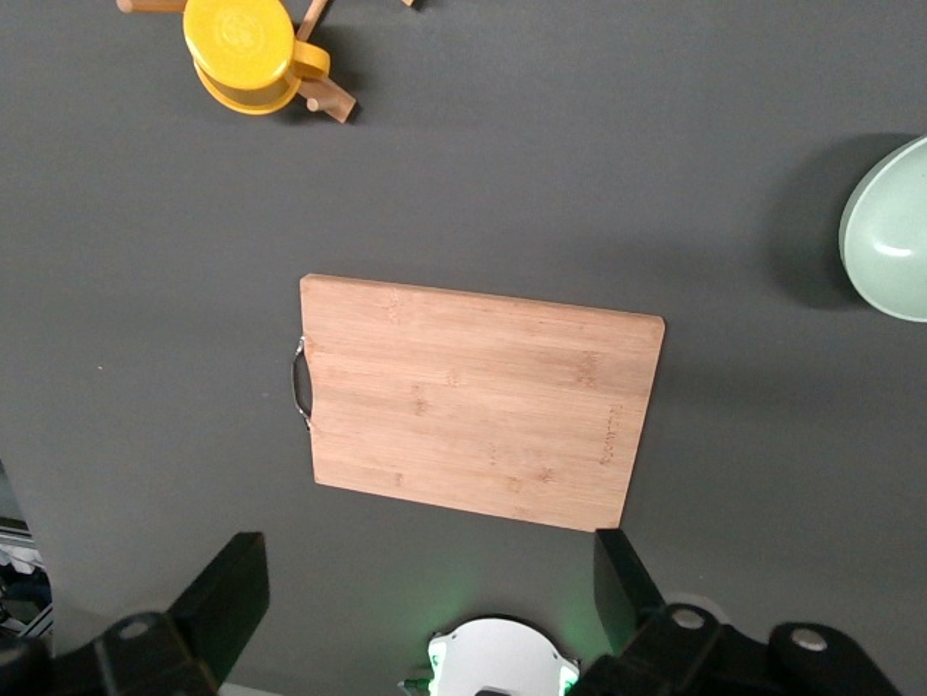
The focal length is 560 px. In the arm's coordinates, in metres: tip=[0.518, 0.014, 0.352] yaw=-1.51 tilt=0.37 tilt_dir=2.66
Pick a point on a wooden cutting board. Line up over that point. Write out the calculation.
Wooden cutting board: at (487, 405)
Where the gripper would land: (535, 266)
Offset right in the image ≈ -0.040 m
Offset up in the image ≈ -0.135 m
Image right, in the arm's axes = (cos(yaw), sin(yaw)) = (cos(-1.51), sin(-1.51)) = (0.061, -0.998)
Image up, in the arm's axes = (-sin(yaw), cos(yaw)) = (0.998, 0.061)
Move = offset right × image right + offset up × image up = -0.040 × (0.061, -0.998) + (-0.135) × (0.998, 0.061) = (-0.137, 0.032) m
Goal = tip + move = (0.518, 0.014) + (-0.137, 0.032) = (0.381, 0.046) m
Length of the move = √((-0.137)² + 0.032²) = 0.141 m
Lined up before moving (within 0.02 m)? 0.141 ≥ 0.02, so no
